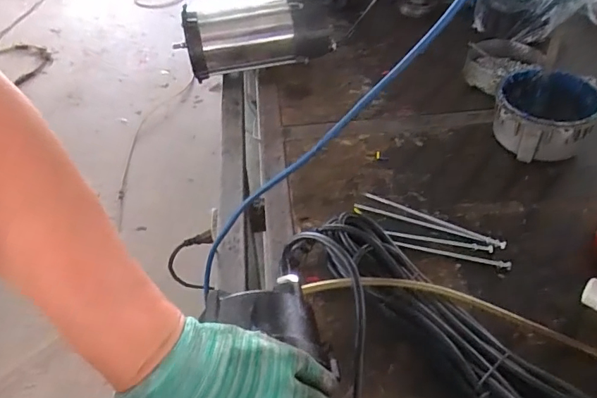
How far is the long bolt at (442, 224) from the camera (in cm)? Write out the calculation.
Edge pixels: (366, 197), (505, 248)
Physical size ~ 19.8 cm
Size in the image = sqrt((505 - 366)**2 + (248 - 197)**2) = 148 px
Focal length ~ 470 px
Depth = focal length * physical size / size in the image = 470 * 19.8 / 148 = 62.9 cm
